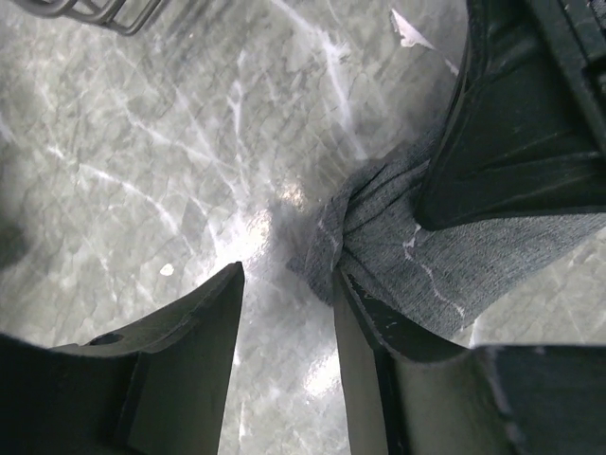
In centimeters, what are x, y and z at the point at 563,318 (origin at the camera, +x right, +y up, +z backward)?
(14.0, -4.7, -19.6)

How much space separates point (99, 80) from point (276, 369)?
184 millimetres

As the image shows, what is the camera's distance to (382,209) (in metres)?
0.180

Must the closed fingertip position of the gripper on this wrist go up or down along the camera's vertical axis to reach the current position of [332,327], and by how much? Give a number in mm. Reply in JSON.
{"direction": "down", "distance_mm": 36}

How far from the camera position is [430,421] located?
0.142 ft

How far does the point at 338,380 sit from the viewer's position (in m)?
0.208

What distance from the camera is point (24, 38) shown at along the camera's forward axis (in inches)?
7.68

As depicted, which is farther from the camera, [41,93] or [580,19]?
[41,93]

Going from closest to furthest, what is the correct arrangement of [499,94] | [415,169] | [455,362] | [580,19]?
[455,362] → [580,19] → [499,94] → [415,169]

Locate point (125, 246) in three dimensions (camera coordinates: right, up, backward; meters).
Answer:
(-0.098, -0.009, -0.206)

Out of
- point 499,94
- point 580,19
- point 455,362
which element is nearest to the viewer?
point 455,362

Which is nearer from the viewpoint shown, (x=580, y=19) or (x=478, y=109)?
(x=580, y=19)

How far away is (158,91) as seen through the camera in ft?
0.638

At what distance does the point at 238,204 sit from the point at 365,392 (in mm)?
146

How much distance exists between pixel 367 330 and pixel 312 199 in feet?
0.393

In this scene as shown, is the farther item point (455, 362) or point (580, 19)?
point (580, 19)

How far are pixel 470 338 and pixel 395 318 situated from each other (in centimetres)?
13.4

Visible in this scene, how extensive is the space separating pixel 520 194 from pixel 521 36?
61 millimetres

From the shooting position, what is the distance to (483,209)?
0.149 m

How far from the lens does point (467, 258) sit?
0.565ft

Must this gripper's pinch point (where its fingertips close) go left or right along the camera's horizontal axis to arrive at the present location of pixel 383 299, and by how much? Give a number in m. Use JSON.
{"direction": "right", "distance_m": 0.044}

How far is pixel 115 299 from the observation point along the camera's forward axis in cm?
21.0

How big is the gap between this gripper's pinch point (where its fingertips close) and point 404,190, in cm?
7.3

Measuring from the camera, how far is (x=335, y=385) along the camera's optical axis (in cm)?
20.8

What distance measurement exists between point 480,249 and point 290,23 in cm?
14.5

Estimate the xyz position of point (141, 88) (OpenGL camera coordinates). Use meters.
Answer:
(-0.085, 0.075, -0.195)

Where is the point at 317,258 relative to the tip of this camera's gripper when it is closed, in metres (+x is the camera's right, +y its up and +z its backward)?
(0.013, 0.005, -0.018)
